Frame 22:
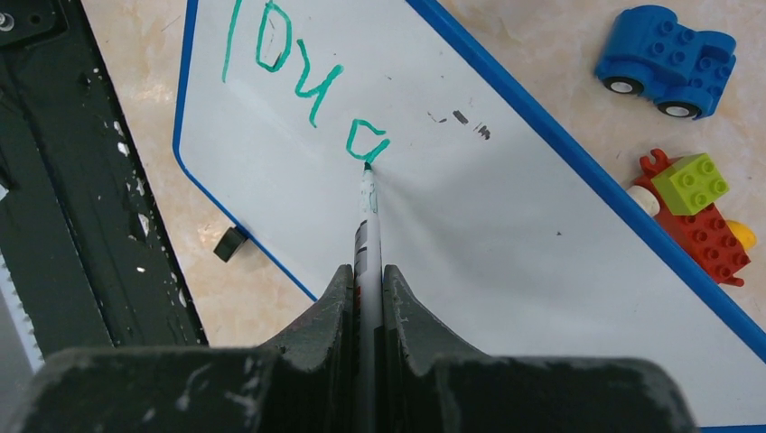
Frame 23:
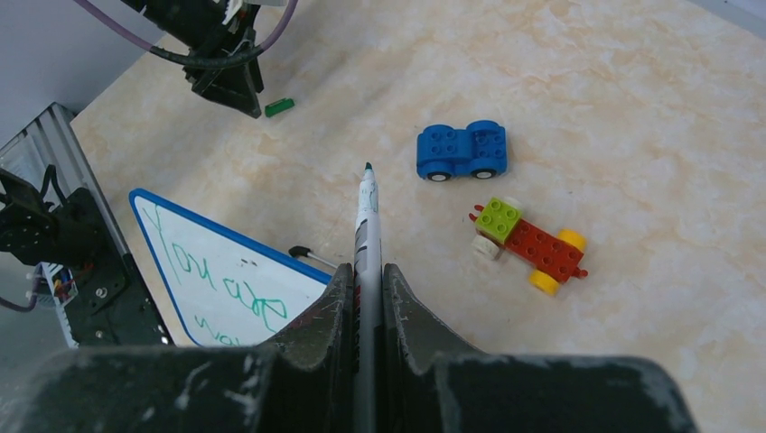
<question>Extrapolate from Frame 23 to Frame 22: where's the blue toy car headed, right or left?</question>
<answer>Right.</answer>
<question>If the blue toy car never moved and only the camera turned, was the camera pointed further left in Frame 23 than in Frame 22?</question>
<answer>No.</answer>
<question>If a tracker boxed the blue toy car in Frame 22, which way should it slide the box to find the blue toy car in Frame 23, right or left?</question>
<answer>Left.</answer>
